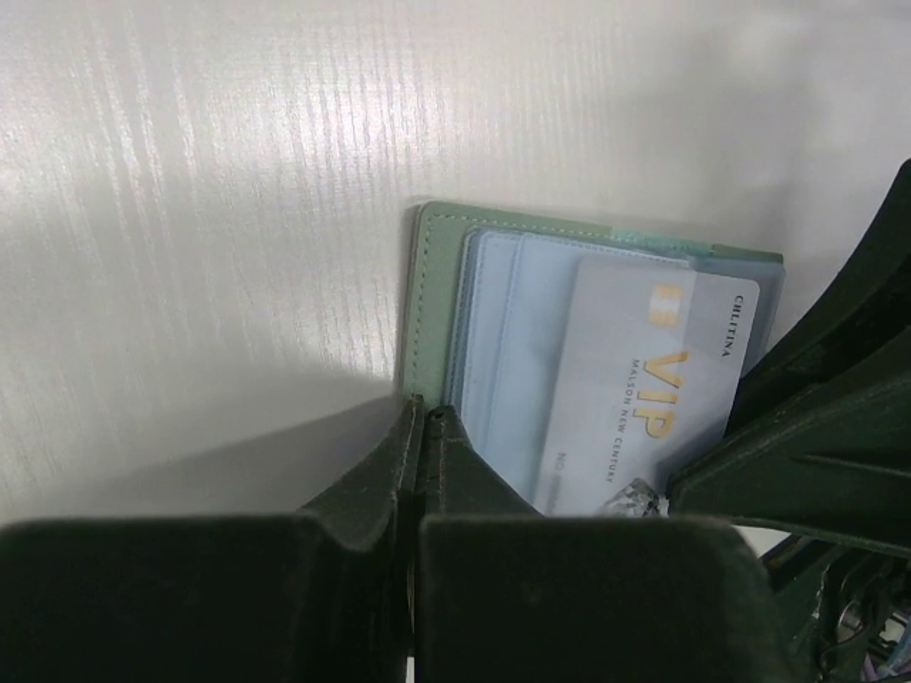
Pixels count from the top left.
gripper axis vs the pale VIP card at pixel 656,335: inside 30 mm? -> No.
Ignoring left-right and up-down, how far ahead of the fingers along the gripper's axis is the pale VIP card at pixel 656,335? -> 15 mm along the approach axis.
